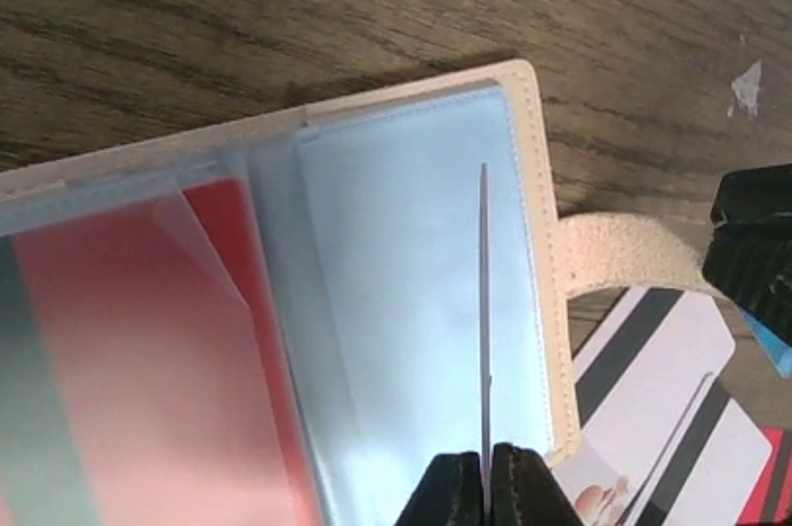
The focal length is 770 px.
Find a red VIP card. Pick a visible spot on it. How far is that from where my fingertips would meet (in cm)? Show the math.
Where the fingertips would meet: at (486, 495), depth: about 9.5 cm
Red VIP card: at (767, 507), depth: about 27.6 cm
Forward = object depth - fingertip depth = 27.6 - 9.5 = 18.1 cm
Right of the fingertips: about 10.3 cm
Down from the fingertips: about 7.1 cm
Distance = sqrt(forward^2 + right^2 + down^2) = sqrt(18.1^2 + 10.3^2 + 7.1^2) = 22.0 cm
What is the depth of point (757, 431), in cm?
26.4
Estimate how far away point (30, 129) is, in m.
0.120
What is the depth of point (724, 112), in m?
0.231
